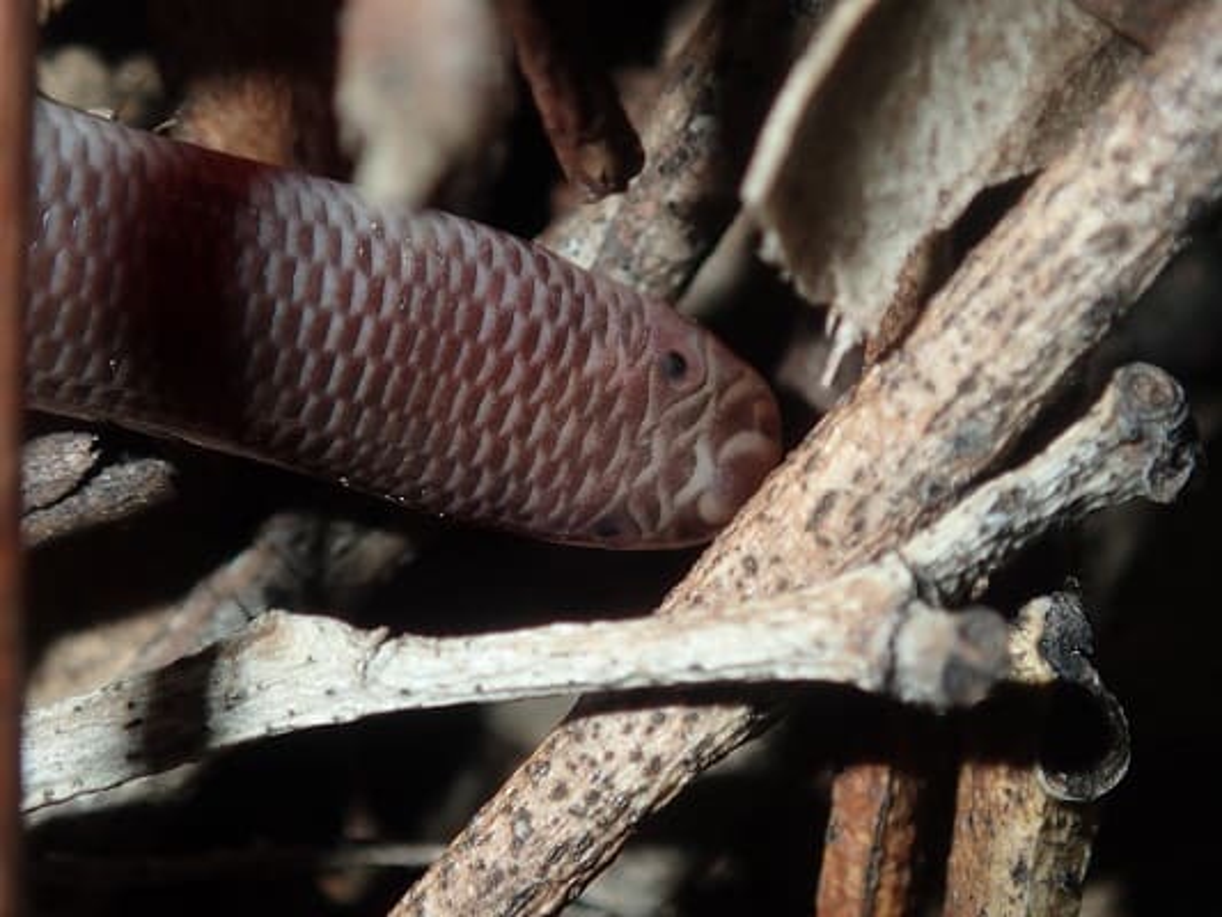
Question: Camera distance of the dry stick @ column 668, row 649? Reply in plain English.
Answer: It's roughly 3.1 inches from the lens.

